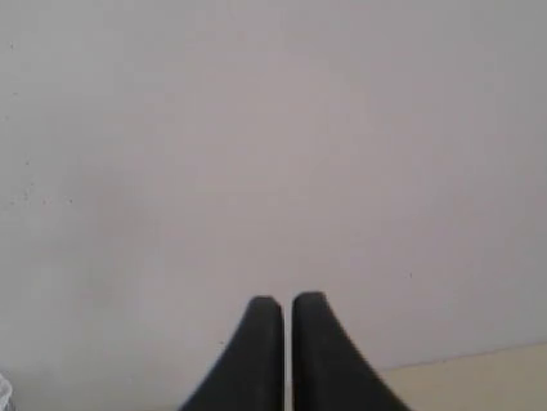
distance from camera to the surface at x=71, y=182? A rough figure will do. Reply in plain English.
I'd estimate 27 inches.

What is the depth value of the surface at x=268, y=164? A rough figure will do. Reply in plain English.
It's about 25 inches away.

Judge whether the surface at x=236, y=260 lies more than 43 inches away from the camera.
no

